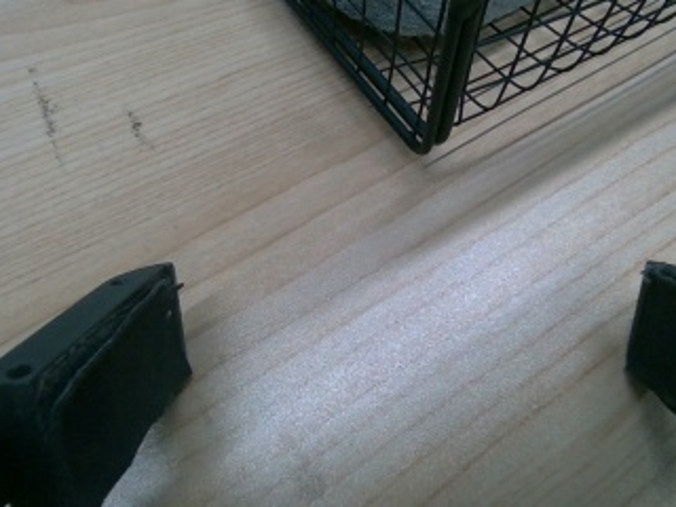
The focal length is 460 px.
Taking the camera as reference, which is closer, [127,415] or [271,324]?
[127,415]

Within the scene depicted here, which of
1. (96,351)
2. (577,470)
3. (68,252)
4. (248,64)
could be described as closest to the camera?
(96,351)

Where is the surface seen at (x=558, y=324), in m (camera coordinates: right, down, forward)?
(0.049, 0.016, 0.099)

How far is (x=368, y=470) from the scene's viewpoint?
0.088 metres

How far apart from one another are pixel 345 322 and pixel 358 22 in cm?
9.5

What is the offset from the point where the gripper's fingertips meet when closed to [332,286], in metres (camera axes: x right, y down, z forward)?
(-0.016, 0.000, -0.008)

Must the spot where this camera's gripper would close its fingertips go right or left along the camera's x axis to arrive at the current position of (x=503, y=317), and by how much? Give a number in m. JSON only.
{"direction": "right", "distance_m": 0.022}

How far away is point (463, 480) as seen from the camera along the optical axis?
8.6 cm

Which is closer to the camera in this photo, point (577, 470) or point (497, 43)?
point (577, 470)

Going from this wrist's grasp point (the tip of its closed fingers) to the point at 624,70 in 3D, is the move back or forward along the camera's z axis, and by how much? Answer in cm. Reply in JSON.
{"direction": "forward", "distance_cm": 2.0}

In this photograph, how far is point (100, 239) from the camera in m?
0.113

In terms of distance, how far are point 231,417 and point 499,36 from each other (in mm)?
121

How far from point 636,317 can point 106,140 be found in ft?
0.436

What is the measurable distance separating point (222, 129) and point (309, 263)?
0.048 m

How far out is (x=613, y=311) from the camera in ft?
0.327

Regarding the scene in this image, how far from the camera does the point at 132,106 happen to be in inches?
5.19

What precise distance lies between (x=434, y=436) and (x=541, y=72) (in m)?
0.105

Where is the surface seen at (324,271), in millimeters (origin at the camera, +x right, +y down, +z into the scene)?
(-3, 4, 107)

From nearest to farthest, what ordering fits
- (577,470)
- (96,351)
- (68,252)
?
1. (96,351)
2. (577,470)
3. (68,252)

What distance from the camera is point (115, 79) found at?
13.7 centimetres

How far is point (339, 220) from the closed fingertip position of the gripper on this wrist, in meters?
0.021

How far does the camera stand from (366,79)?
12.9cm

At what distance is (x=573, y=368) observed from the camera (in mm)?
94

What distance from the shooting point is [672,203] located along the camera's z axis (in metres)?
0.112

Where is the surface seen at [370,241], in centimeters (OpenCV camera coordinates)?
(0.8, -0.3, 11.0)

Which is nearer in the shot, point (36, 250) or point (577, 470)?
point (577, 470)

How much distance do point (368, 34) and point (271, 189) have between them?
6.2 centimetres
